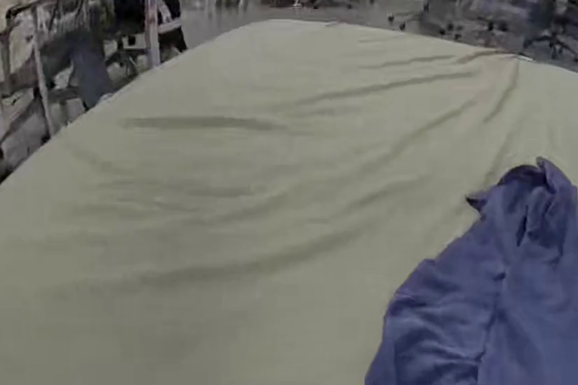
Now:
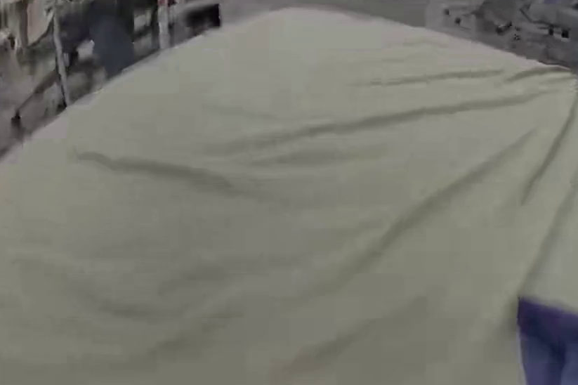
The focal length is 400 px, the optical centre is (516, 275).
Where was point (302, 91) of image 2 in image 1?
[314, 73]
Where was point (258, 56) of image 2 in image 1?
[266, 54]
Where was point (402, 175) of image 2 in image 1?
[404, 115]
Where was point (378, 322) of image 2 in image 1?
[409, 178]
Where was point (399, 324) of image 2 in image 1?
[423, 179]
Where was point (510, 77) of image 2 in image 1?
[459, 60]
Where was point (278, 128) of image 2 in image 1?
[308, 94]
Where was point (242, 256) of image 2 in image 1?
[313, 154]
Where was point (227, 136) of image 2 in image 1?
[271, 100]
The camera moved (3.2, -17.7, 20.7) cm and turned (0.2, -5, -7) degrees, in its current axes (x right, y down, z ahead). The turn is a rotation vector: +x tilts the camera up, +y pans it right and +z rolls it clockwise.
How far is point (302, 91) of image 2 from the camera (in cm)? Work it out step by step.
Match in image 1: (314, 73)
Lens distortion: too large to triangulate
Estimated depth: about 53.5 cm
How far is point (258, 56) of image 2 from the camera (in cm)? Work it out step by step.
Match in image 1: (266, 54)
Lens distortion: too large to triangulate
Estimated depth: about 60.1 cm
